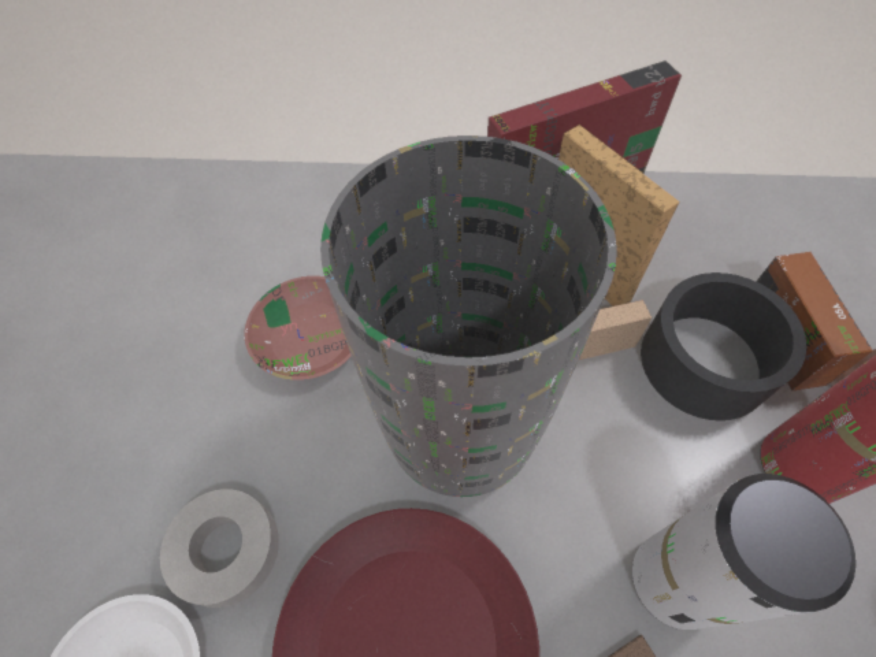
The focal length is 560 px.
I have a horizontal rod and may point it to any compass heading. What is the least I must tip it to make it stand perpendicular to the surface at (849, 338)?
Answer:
around 90 deg
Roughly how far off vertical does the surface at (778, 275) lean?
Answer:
around 1 deg
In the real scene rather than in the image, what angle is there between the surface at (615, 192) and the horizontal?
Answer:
around 90 deg
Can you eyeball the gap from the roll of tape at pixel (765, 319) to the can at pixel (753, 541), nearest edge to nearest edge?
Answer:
around 8 cm
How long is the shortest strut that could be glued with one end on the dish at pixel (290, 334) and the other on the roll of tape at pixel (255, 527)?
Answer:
around 8 cm
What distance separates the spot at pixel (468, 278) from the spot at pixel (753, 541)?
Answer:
around 19 cm
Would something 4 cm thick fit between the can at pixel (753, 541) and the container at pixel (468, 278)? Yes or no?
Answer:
yes
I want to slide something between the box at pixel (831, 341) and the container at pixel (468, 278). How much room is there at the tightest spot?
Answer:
around 18 cm
